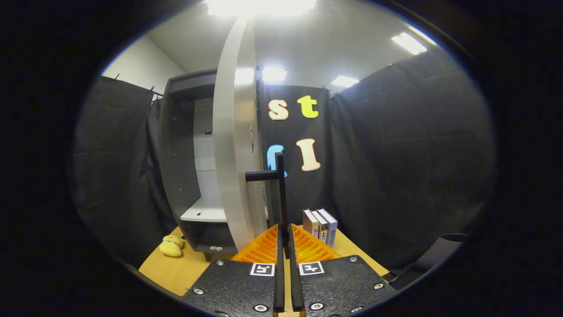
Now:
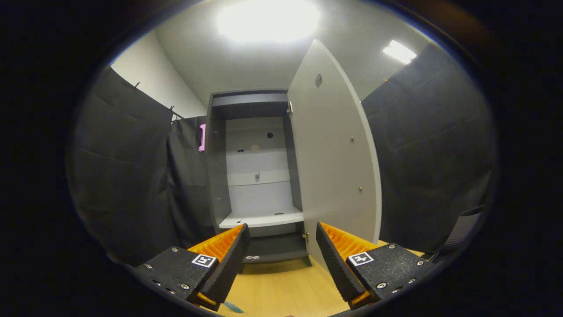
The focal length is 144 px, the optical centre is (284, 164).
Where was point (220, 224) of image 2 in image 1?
[181, 216]
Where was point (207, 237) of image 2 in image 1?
hidden
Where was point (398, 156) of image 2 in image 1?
[389, 150]
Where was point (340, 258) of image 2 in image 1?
on the gripper
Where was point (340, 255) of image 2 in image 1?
on the gripper
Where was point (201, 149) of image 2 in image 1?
hidden
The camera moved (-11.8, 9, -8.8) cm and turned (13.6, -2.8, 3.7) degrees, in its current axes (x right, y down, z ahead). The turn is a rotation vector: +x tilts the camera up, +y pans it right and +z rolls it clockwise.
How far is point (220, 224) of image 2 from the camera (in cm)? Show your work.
In image 1: (181, 216)
Lens distortion: too large to triangulate
Depth by eye ≈ 44.8 cm
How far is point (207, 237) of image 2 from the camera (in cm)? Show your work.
In image 1: hidden, so can't triangulate
Depth by eye ≈ 80.9 cm
